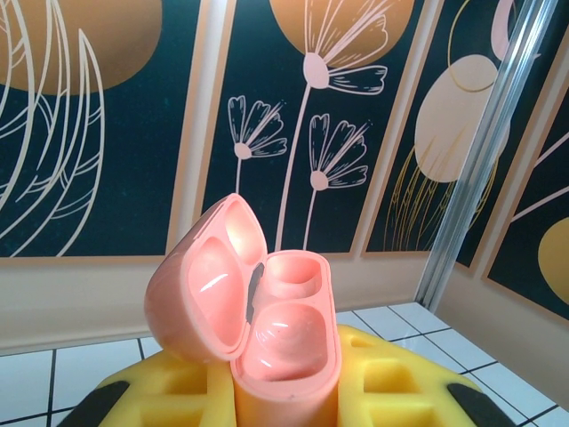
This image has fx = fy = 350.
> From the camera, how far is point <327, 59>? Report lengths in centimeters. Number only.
51.6
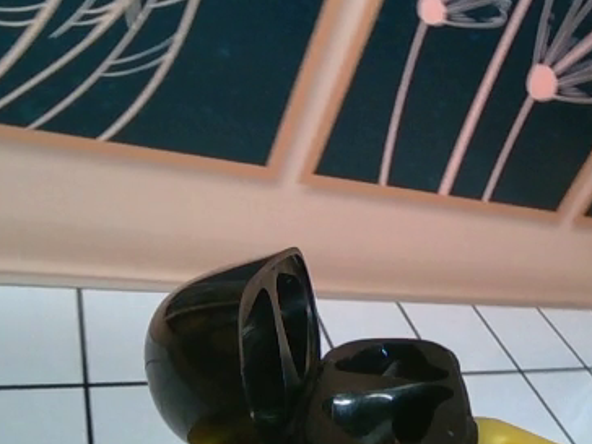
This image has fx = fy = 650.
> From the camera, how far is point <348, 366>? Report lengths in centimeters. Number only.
9.0
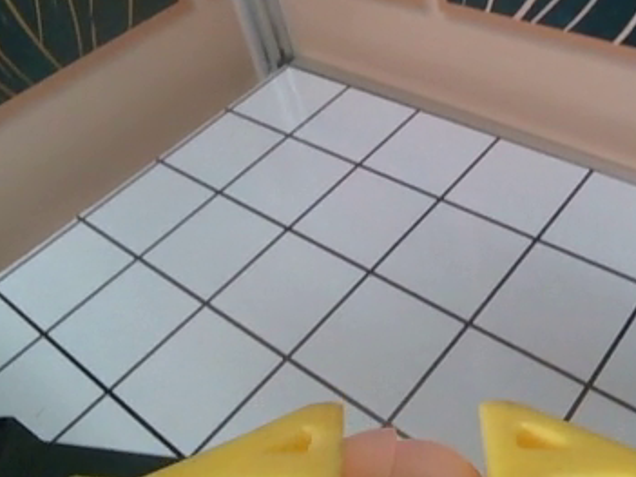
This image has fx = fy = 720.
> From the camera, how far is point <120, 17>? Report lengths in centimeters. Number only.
76.6
